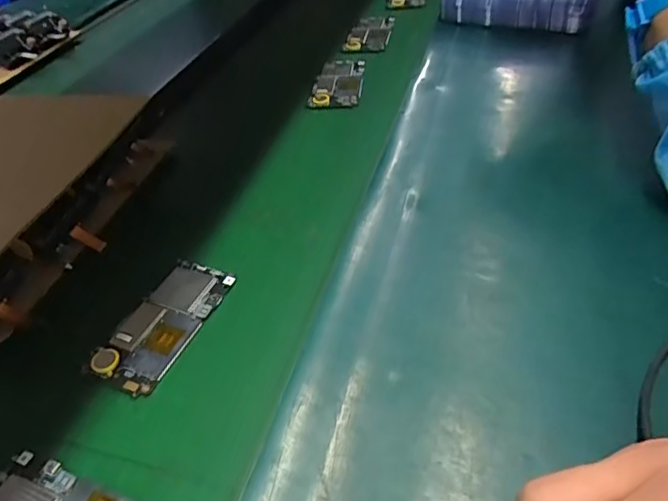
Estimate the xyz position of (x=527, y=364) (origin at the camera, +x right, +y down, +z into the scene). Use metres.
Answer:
(0.132, 0.078, 0.377)

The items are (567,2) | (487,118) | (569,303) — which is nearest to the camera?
(569,303)

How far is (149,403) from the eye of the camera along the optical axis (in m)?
0.367

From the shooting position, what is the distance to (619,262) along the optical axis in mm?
444

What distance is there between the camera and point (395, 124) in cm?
60.0

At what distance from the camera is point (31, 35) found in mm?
878

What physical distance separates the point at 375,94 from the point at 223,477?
1.645 feet

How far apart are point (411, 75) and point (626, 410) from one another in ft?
1.547

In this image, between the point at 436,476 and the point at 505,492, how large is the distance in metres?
0.038

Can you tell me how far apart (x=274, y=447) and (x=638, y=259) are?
1.064ft

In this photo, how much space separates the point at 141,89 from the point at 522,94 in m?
0.761

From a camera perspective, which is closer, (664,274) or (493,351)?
(493,351)

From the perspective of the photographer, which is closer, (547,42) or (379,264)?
(379,264)

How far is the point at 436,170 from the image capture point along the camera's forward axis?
0.540 metres

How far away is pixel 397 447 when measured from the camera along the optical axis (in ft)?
1.081

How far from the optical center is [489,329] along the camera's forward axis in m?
0.397

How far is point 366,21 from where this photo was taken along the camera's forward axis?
86.7 cm

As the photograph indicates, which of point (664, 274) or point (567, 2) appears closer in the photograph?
point (664, 274)

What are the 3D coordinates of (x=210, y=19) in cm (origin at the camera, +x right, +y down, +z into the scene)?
(-25.6, -47.7, 110.6)

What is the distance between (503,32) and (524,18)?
3.6 centimetres

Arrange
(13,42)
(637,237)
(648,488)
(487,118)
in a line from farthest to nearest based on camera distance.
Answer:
(13,42) > (487,118) > (637,237) > (648,488)

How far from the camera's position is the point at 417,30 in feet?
2.724

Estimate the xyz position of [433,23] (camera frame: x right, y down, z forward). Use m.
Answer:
(0.151, -0.347, 0.831)
